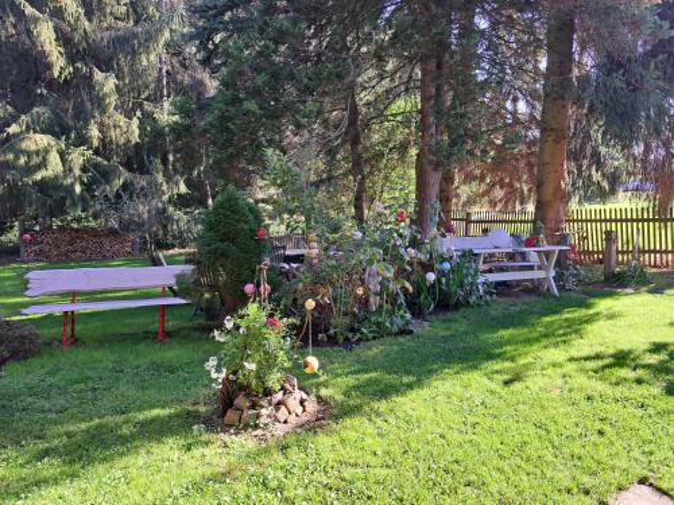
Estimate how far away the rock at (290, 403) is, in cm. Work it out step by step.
Endpoints: (281, 403), (300, 403)
Real size ≈ 11.7 cm
Apparent size = 300 - 281 = 19 px
Focal length ≈ 540 px
Depth = focal length × real size / apparent size = 540 × 11.7 / 19 = 332.5 cm
